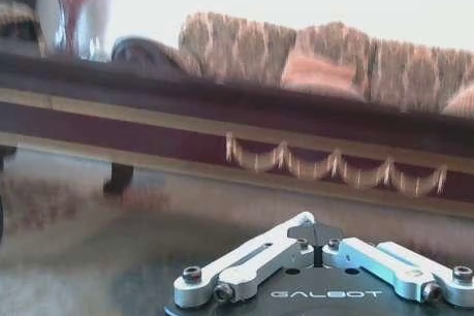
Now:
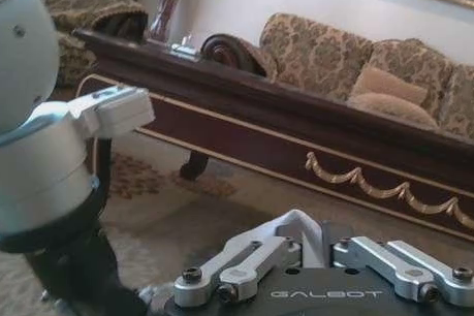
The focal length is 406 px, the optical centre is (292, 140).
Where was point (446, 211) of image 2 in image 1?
[383, 182]
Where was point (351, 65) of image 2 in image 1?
[276, 56]
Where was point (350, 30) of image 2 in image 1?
[271, 21]
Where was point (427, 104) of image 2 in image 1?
[357, 84]
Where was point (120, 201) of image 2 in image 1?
[28, 233]
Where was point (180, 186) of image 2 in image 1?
[104, 206]
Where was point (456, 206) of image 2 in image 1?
[392, 175]
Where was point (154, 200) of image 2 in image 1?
[71, 227]
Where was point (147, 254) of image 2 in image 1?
[61, 289]
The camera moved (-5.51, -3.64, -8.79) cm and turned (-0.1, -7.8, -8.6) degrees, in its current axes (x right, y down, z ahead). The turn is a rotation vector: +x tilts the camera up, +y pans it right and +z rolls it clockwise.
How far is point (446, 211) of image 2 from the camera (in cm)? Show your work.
In image 1: (383, 182)
Lens distortion: small
With the camera's turn undone = (383, 182) rotated by (0.1, 7.8, 8.6) degrees = (435, 201)
Parallax in x = 435 - 446 = -11 px
Pixels from centre = 435 - 292 = 143 px
Depth = (focal length × move right - pixels from centre × move ahead) / parallax = (406 × (-5.51) - 143 × (-8.79)) / (-11) = (-2237.06 - (-1256.97)) / (-11) = -980.09 / (-11) = 89.1 cm
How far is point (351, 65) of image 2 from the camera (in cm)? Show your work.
In image 1: (276, 56)
Lens distortion: small
With the camera's turn undone = (276, 56) rotated by (0.1, 7.8, 8.6) degrees = (344, 57)
Parallax in y = 57 - 65 = -8 px, too small to triangulate
Depth by eye ≈ 265.6 cm
